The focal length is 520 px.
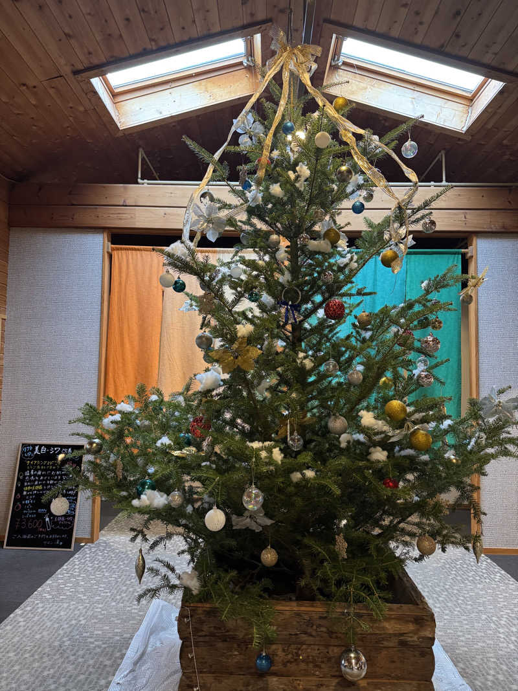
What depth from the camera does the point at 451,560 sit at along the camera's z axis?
10.3ft

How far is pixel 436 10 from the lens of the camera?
2.34 metres

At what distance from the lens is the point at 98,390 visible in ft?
11.3

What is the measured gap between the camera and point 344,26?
8.50 feet

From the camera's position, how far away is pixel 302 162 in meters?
1.66

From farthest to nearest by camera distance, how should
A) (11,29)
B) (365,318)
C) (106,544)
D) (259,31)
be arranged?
(106,544) > (259,31) > (11,29) > (365,318)

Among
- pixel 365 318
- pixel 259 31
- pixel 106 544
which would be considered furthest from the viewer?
pixel 106 544

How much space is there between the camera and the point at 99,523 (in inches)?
139

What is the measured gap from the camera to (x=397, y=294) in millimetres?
3502

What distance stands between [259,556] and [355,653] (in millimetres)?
487

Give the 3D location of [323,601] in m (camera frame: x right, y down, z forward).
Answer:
(0.18, 0.70, 1.42)

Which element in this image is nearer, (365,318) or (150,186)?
(365,318)

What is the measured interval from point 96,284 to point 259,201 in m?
2.20

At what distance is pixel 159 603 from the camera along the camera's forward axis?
7.65 feet

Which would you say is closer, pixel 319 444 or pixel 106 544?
pixel 319 444

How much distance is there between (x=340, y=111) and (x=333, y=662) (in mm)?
1671

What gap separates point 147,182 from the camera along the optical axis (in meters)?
3.53

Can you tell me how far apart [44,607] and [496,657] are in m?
1.95

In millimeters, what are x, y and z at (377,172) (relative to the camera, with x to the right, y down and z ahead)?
(359, -523, 1563)

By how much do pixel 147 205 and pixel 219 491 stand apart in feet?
8.85

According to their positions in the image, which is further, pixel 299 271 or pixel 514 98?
pixel 514 98

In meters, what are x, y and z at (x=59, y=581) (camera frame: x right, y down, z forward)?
(-1.04, 1.23, 2.70)

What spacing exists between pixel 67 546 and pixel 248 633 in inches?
88.1
